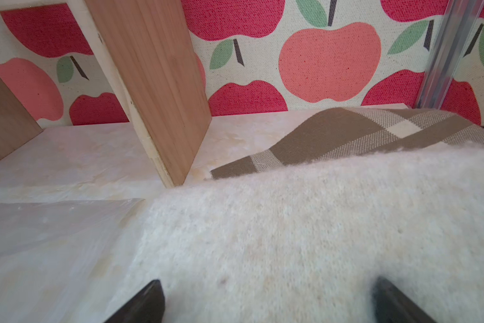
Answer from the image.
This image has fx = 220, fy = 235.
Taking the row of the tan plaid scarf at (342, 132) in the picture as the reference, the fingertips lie below it.
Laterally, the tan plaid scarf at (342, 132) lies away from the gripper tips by 9.3 cm to the right.
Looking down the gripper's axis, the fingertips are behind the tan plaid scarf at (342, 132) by 19.3 cm.
